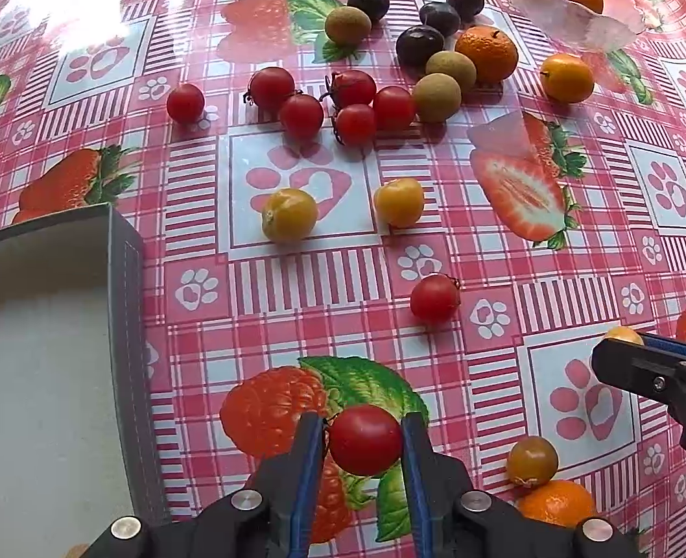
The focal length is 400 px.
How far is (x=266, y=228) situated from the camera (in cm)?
16.4

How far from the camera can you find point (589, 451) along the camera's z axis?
0.156m

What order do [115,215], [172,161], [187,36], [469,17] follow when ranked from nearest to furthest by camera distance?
[115,215], [172,161], [187,36], [469,17]

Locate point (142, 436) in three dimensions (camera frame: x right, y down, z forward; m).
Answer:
(-0.078, 0.058, 0.131)

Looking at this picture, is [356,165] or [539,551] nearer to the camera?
[539,551]

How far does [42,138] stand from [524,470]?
310mm

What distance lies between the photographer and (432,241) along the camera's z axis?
0.592 feet

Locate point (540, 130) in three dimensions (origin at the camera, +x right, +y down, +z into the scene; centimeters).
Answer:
(11.5, -9.1, 20.7)

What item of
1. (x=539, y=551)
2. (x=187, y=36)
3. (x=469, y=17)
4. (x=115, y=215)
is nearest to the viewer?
(x=539, y=551)

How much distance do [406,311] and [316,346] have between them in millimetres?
41

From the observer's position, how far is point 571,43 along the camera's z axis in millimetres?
225

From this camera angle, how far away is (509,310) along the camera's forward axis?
17.4 cm

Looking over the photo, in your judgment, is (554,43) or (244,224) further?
(554,43)

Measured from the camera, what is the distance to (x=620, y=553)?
0.048 meters

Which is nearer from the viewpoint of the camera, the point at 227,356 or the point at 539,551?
the point at 539,551

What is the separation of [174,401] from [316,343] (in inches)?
2.57

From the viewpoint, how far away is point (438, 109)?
0.607 feet

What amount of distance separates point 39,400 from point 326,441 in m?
0.141

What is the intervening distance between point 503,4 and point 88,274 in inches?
13.24

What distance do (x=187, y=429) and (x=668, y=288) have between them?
0.275m

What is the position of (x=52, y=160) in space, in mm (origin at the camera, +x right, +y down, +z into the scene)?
(-166, -73, 179)

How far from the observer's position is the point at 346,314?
168 millimetres

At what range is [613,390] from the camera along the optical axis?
0.545 feet
